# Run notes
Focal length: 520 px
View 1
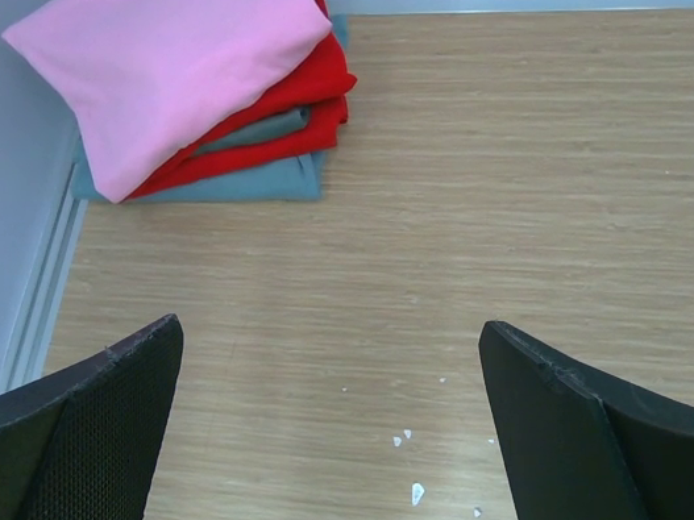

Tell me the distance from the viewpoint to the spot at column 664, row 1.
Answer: around 52.2 cm
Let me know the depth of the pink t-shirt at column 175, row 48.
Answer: around 41.1 cm
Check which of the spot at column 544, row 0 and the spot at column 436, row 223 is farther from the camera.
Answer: the spot at column 544, row 0
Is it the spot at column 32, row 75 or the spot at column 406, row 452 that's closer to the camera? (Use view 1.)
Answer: the spot at column 406, row 452
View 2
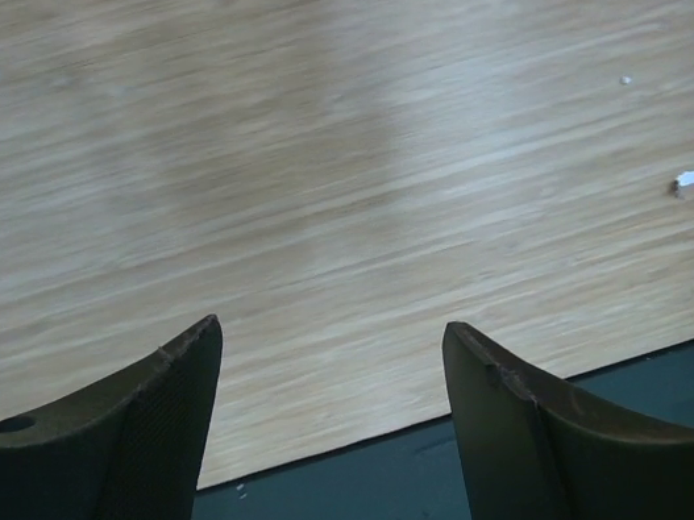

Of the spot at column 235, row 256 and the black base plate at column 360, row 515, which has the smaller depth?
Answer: the spot at column 235, row 256
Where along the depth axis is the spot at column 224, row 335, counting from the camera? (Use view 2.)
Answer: around 23.8 cm
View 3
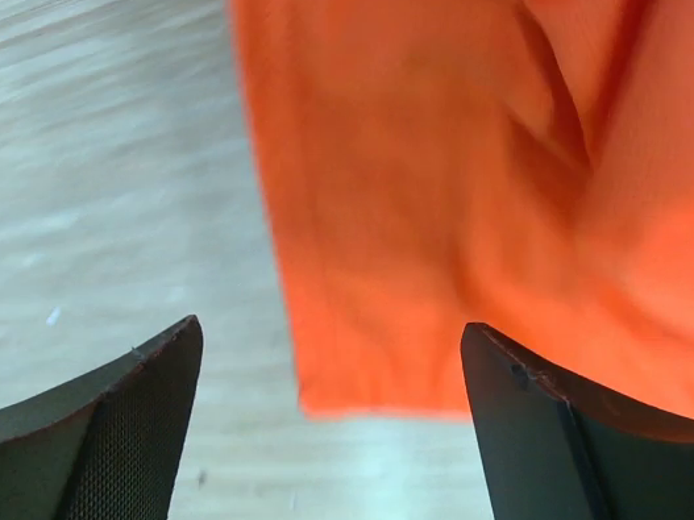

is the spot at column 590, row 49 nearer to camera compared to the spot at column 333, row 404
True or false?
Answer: true
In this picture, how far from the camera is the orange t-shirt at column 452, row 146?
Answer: around 14.3 cm
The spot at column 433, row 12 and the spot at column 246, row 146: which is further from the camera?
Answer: the spot at column 246, row 146
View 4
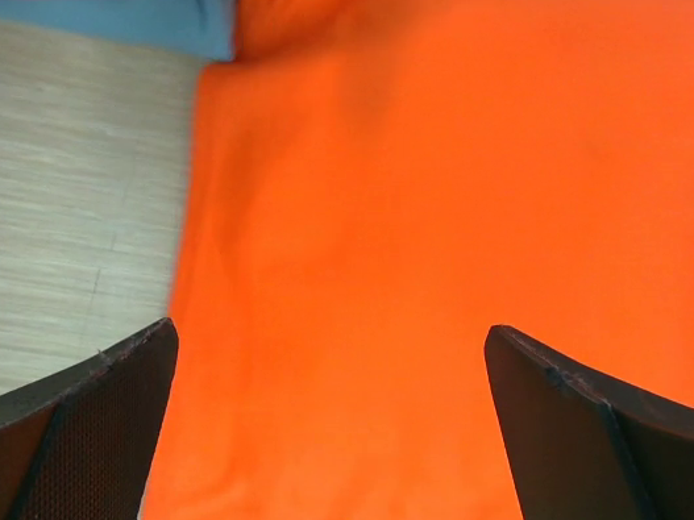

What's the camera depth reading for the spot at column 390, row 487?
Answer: around 38.0 cm
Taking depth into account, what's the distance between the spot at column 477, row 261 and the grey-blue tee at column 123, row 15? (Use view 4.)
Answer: around 24.6 cm
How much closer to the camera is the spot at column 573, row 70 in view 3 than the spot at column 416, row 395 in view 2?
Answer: 13.8 cm
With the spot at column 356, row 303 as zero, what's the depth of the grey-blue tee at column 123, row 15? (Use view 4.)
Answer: around -7.6 cm
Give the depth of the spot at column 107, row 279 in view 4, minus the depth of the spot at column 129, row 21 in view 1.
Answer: -11.3 cm
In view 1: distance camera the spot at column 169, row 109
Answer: around 40.1 cm
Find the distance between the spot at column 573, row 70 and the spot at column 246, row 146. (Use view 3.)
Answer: around 9.1 cm
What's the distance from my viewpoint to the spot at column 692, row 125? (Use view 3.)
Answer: around 12.7 cm
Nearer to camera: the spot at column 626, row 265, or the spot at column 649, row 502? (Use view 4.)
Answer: the spot at column 649, row 502
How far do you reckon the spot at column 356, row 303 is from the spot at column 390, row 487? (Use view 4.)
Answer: around 15.0 cm
